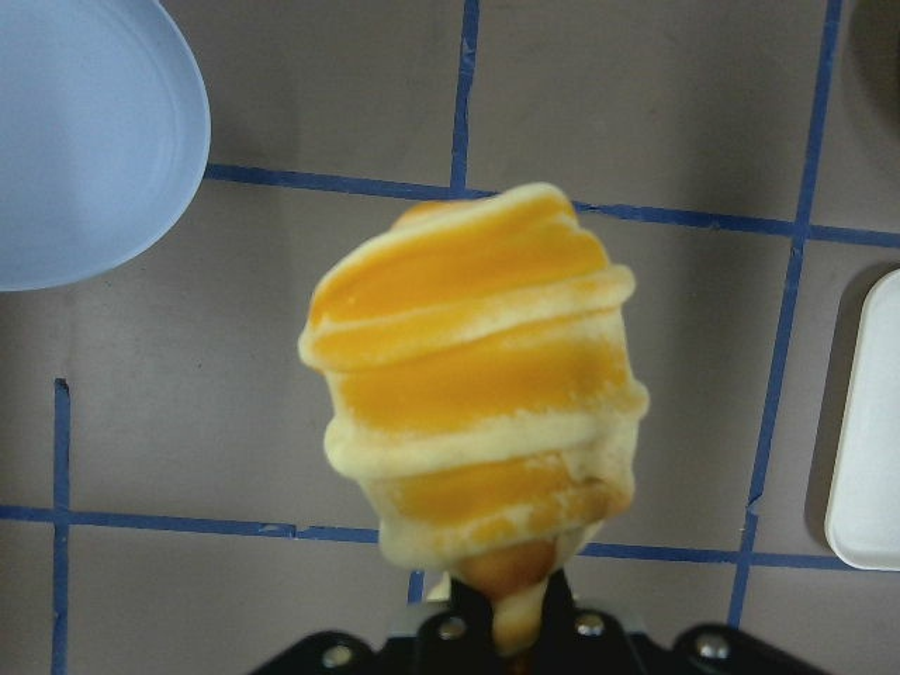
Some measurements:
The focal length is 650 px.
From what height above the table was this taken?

The lens's height over the table is 43.8 cm.

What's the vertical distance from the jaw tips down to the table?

To bring its tips level with the table, the hand must descend 29.0 cm.

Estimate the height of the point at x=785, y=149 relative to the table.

Measured up from the table, the point at x=785, y=149 is at 0.0 cm.

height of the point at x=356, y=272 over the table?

Relative to the table, the height of the point at x=356, y=272 is 30.6 cm.

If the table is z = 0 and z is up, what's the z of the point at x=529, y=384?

The point at x=529, y=384 is 31.6 cm above the table.

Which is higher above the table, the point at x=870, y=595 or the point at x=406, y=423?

The one that's higher is the point at x=406, y=423.

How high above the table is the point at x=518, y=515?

The point at x=518, y=515 is 32.1 cm above the table.

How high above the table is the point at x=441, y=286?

The point at x=441, y=286 is 31.1 cm above the table.

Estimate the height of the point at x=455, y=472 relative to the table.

The point at x=455, y=472 is 31.9 cm above the table.

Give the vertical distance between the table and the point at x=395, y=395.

The point at x=395, y=395 is 31.5 cm above the table.

